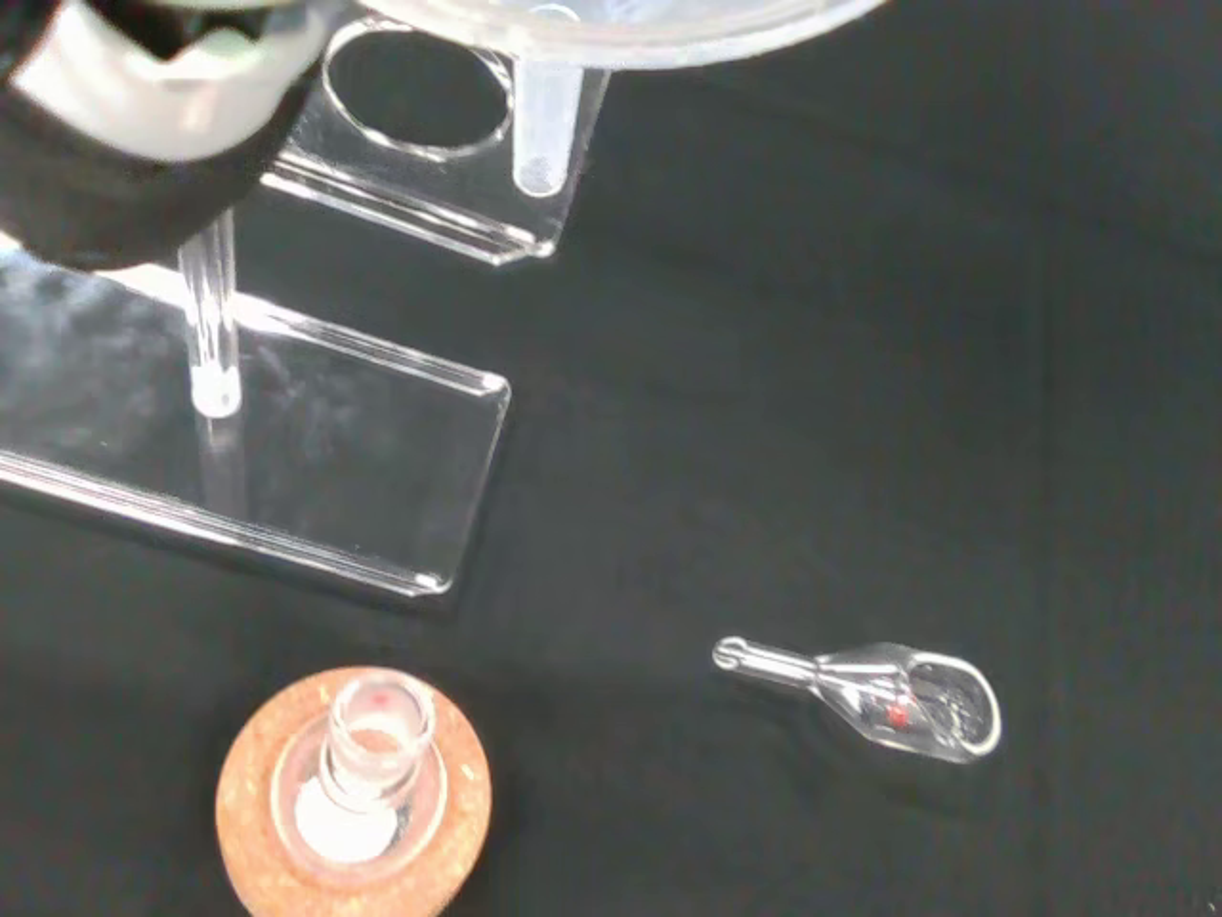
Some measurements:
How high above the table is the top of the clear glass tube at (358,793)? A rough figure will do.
Roughly 4 inches
